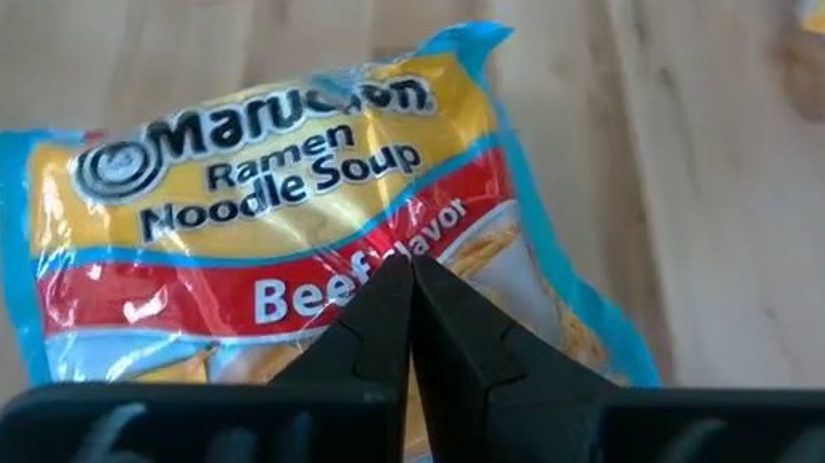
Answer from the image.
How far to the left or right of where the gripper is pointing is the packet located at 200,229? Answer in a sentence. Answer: Measured left/right from the fingertips, the packet located at 200,229 sits 0.05 meters to the left.
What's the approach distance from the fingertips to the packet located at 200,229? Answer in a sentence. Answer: Along the tool axis, the packet located at 200,229 sits beyond the tool tip by 0.01 meters.
